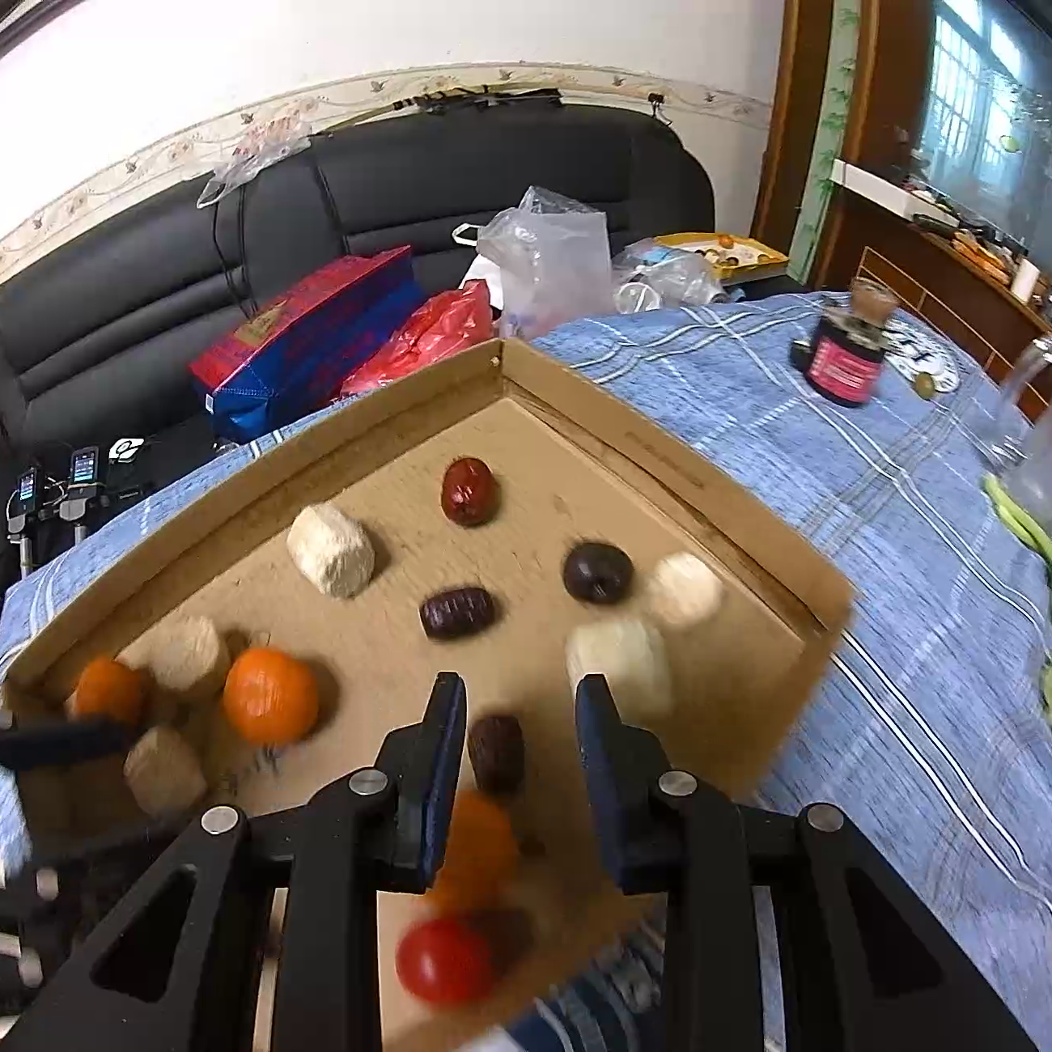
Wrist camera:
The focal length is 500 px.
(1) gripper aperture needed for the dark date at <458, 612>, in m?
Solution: about 0.017 m
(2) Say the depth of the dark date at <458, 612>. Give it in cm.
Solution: about 17.0 cm
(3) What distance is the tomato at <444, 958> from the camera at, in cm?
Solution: about 10.1 cm
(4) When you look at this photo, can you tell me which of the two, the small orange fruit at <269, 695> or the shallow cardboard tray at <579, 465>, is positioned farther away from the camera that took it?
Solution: the shallow cardboard tray
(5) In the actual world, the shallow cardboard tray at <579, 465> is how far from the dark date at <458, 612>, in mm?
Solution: about 101 mm
